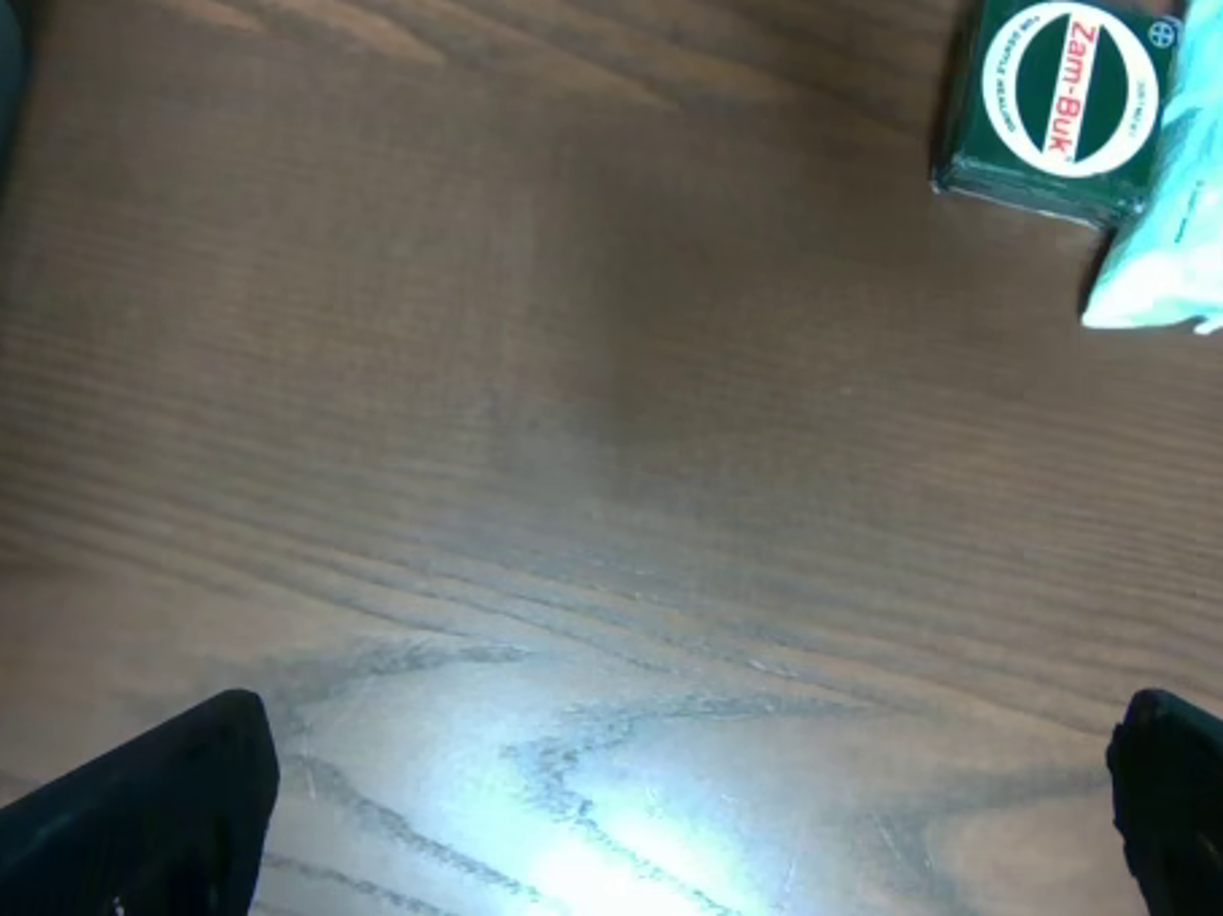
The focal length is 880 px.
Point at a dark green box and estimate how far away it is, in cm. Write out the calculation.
Location: (1046, 149)
Opposite edges: (956, 77), (1156, 122)
Apparent size = √((1156 − 956)² + (122 − 77)²) = 205 px
True size ≈ 6.3 cm
Depth = focal length × true size ÷ apparent size = 880 × 6.3 ÷ 205 = 27.0 cm
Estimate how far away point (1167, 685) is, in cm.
28.1
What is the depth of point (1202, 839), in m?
0.07
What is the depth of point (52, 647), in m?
0.27
